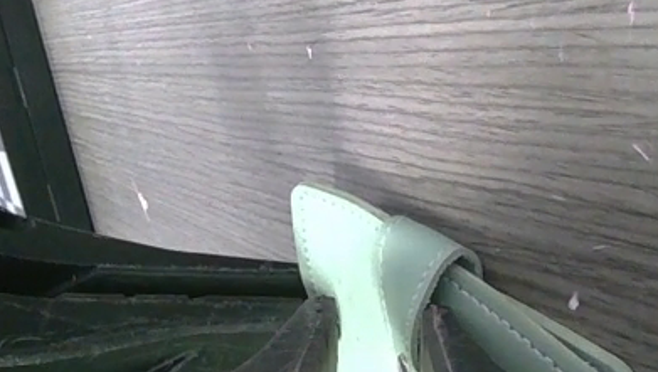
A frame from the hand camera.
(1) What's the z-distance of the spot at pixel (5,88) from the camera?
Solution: 0.448m
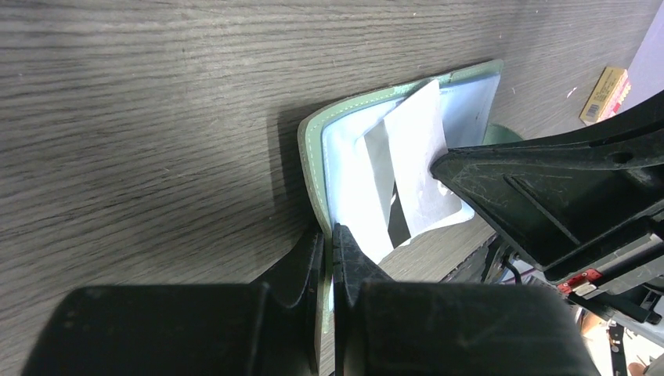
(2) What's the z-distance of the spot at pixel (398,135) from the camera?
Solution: 0.159m
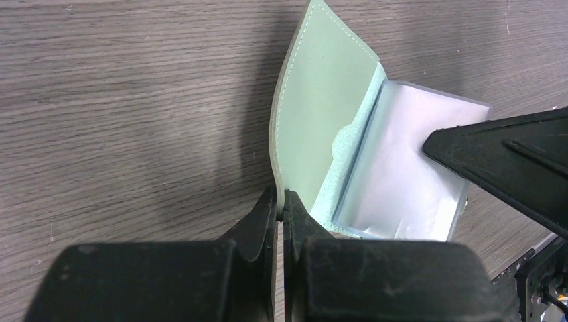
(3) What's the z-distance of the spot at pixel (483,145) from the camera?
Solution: 0.142m
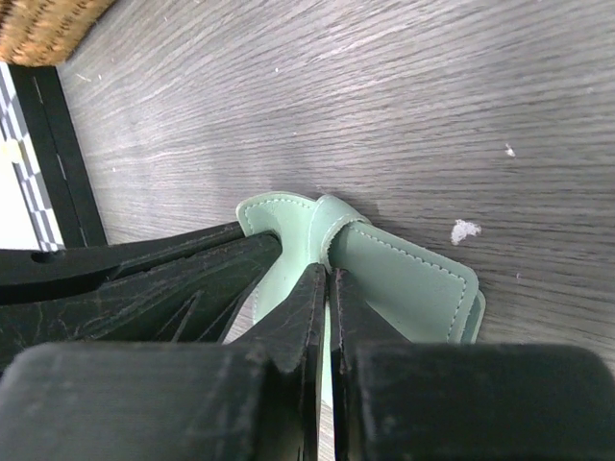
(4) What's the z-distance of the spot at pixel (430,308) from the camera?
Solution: 0.128m
